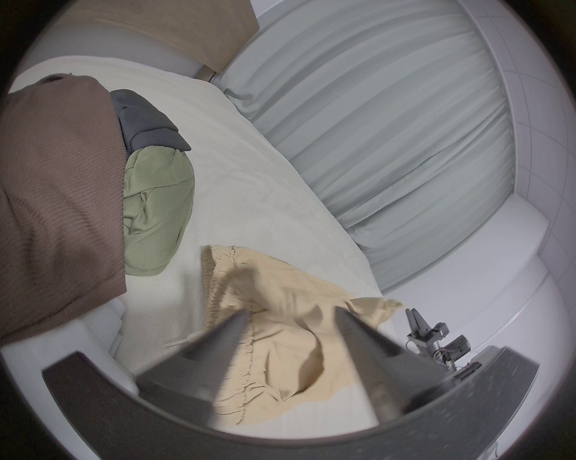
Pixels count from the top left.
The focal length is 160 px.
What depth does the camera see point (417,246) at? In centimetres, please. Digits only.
138.1
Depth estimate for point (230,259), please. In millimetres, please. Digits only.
165
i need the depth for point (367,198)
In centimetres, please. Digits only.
116.6
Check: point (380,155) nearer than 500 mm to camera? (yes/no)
No.
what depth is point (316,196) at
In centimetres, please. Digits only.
112.8
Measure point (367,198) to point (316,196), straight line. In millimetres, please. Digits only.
432
